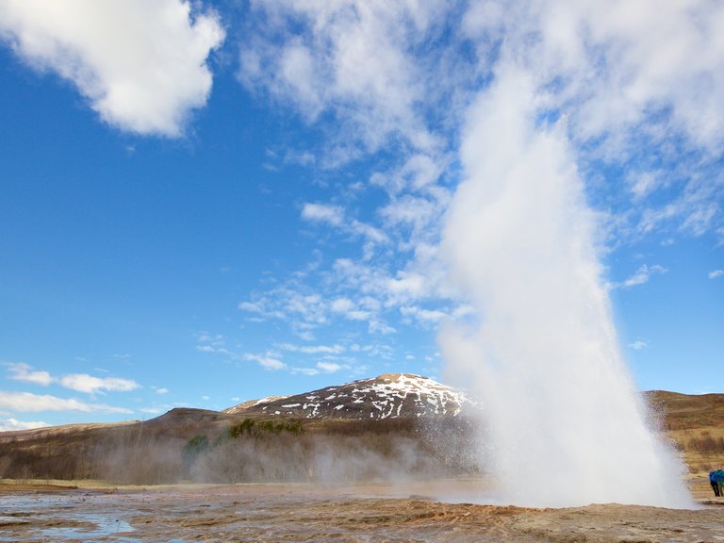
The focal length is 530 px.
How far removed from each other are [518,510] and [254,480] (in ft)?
230

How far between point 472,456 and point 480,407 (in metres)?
51.8

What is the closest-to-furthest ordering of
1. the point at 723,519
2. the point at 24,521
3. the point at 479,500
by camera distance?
1. the point at 723,519
2. the point at 24,521
3. the point at 479,500

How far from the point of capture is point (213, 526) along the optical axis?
18.2 metres

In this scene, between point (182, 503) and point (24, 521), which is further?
point (182, 503)

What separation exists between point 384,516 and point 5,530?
1250 centimetres

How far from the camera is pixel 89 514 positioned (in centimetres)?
2555

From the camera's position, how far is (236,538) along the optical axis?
572 inches

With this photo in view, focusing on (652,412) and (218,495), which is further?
(218,495)

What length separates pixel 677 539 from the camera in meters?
11.3

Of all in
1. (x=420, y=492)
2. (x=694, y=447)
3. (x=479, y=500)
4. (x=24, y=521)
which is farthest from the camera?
(x=694, y=447)

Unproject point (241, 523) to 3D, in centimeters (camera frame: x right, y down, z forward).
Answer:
(-414, 887, 1883)

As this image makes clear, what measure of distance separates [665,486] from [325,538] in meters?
14.1

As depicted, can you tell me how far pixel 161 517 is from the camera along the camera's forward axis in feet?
74.8

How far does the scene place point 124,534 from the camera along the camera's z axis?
55.9 feet

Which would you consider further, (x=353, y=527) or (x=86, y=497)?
(x=86, y=497)

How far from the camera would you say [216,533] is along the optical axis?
16139 mm

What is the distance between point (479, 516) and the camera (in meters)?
17.5

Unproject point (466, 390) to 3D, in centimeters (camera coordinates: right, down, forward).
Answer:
(627, 716, 3085)

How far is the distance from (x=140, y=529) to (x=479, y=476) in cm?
5866

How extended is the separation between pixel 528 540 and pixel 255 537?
7283mm

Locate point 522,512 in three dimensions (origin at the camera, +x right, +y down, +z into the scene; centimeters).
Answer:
(544, 814, 1726)

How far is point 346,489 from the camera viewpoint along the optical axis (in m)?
52.7
